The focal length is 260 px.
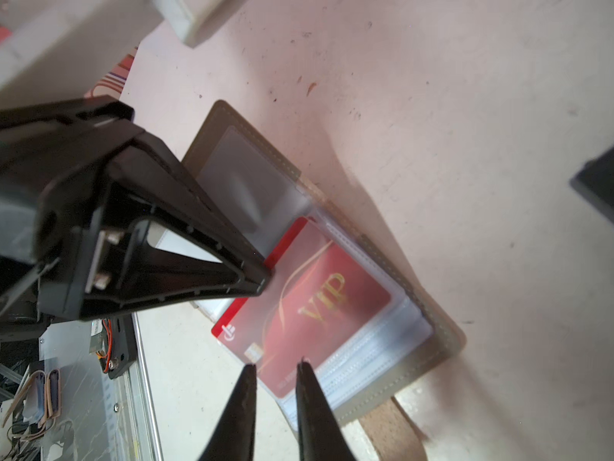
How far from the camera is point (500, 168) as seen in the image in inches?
4.19

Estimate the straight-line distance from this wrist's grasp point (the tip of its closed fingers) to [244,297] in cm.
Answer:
4.0

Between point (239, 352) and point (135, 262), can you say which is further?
point (239, 352)

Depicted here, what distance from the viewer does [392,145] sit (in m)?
0.129

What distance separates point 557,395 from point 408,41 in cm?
14.2

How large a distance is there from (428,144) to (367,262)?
0.055m

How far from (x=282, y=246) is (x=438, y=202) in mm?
70

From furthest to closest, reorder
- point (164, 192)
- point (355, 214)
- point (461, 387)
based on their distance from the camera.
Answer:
point (355, 214), point (461, 387), point (164, 192)

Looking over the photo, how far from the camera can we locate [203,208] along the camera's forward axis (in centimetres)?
10.4

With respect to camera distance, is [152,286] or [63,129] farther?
[152,286]

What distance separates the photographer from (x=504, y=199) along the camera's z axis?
105 millimetres

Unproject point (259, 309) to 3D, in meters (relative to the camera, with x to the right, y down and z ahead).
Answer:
(-0.026, 0.038, 0.133)

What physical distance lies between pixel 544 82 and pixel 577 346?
3.29 inches

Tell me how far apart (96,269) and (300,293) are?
0.084m

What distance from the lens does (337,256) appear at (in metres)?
0.119

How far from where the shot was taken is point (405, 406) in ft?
0.390

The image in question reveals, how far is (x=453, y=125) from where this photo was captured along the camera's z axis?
11.5cm

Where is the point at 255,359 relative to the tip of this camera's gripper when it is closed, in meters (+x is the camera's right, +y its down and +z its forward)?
(-0.017, 0.016, 0.047)

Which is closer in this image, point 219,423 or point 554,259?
point 219,423

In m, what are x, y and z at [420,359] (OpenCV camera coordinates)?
(0.047, 0.051, 0.115)

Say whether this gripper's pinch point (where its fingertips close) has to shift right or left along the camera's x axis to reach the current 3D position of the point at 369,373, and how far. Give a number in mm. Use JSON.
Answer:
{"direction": "right", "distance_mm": 40}

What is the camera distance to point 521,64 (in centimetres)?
10.5

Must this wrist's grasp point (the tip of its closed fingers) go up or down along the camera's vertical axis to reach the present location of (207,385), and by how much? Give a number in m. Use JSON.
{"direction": "down", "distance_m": 0.067}

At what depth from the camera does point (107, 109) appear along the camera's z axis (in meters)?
0.108

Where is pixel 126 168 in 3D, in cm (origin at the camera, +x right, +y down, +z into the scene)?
(-5.9, -1.9, 7.8)

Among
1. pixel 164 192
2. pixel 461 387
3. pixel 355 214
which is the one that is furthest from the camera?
pixel 355 214
